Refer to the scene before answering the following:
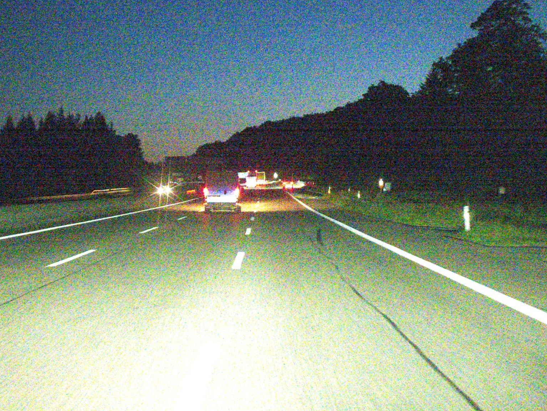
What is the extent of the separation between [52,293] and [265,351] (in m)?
6.77

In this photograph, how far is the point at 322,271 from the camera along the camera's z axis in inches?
918

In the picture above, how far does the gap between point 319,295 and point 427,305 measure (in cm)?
192

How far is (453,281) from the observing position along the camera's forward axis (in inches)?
822

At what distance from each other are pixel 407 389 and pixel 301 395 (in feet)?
2.95

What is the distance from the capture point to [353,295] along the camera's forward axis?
18117 millimetres

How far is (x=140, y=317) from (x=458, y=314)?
13.1ft

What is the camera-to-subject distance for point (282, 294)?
18.4m

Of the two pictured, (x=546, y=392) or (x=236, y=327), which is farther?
(x=236, y=327)

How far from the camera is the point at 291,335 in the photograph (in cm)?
1325

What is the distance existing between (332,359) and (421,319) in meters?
3.69

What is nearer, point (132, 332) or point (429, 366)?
point (429, 366)

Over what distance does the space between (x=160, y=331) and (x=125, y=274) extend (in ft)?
28.2

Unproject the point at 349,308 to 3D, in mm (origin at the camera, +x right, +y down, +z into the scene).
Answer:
(1003, 1345, 16181)

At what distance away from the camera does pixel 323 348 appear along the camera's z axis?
39.7 feet

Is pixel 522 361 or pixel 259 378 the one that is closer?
pixel 259 378

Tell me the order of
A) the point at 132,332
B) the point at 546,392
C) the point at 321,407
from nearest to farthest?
the point at 321,407 < the point at 546,392 < the point at 132,332

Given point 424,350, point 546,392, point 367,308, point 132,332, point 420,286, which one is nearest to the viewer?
point 546,392

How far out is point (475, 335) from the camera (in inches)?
526

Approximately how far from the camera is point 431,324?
1437 centimetres

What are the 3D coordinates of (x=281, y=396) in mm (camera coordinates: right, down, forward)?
(59, 1429, 9305)

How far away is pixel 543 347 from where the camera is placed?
12.4 m

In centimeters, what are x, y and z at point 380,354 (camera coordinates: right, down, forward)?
(102, 142, 1180)
